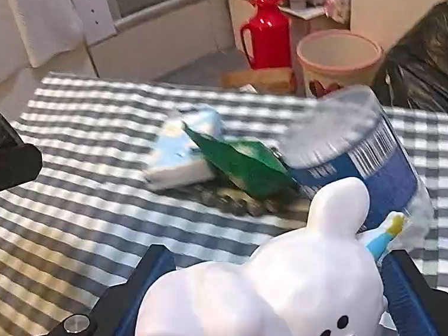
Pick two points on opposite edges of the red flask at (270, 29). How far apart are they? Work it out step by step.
Real span: about 14.6 cm
Endpoints: (239, 31), (289, 28)
Span in the image = sqrt((289 - 239)^2 + (31 - 28)^2) = 50 px
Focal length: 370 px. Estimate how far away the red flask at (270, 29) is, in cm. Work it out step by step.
Depth = focal length * real span / span in the image = 370 * 14.6 / 50 = 108.0 cm
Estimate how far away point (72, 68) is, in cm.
111.4
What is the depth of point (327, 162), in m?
0.173
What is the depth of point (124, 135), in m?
0.323
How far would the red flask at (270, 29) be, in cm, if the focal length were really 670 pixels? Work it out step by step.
Depth = focal length * real span / span in the image = 670 * 14.6 / 50 = 195.6 cm
